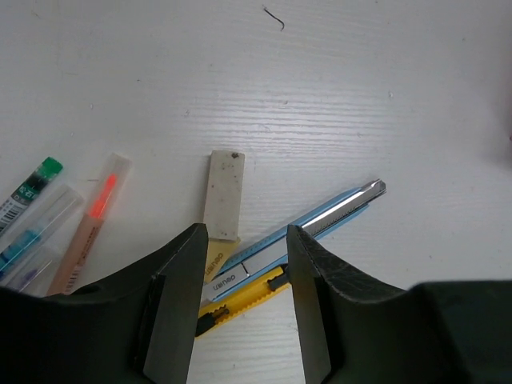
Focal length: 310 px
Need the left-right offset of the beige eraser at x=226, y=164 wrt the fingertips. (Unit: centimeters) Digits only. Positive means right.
-1.3
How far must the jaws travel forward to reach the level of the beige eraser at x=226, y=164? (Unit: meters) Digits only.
0.051
